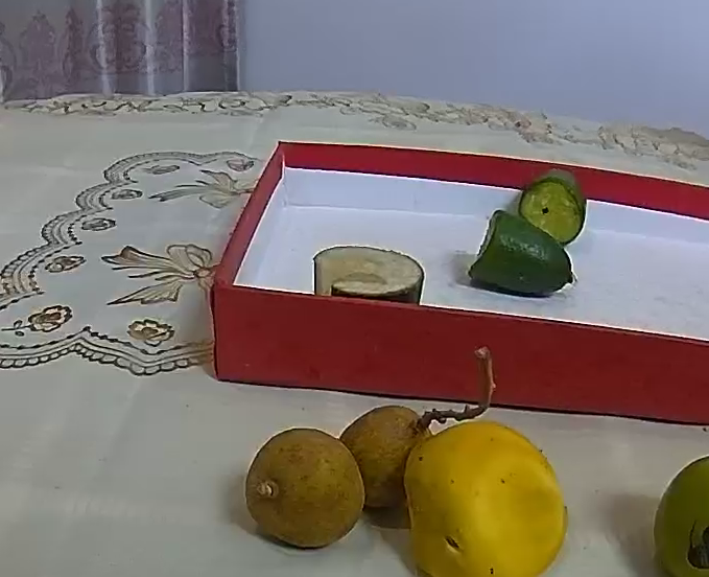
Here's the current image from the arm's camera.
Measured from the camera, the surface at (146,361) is 10.3 in away.
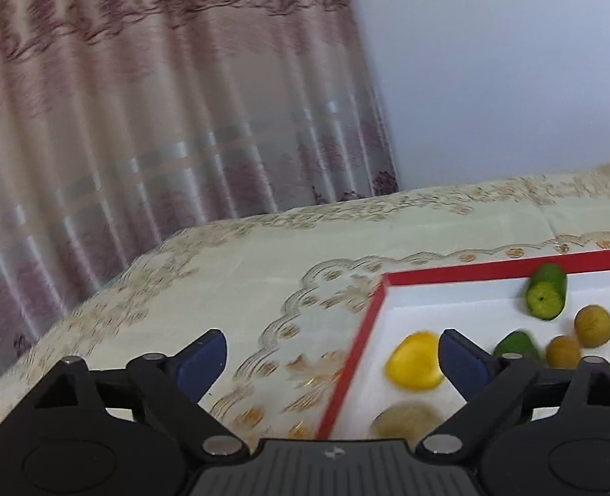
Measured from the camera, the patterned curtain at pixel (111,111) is 30.9 in away.
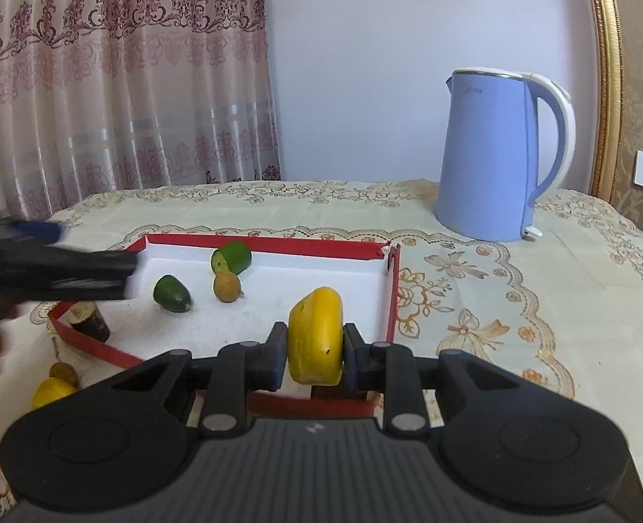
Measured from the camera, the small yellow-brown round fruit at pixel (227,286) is 11.4 in away.
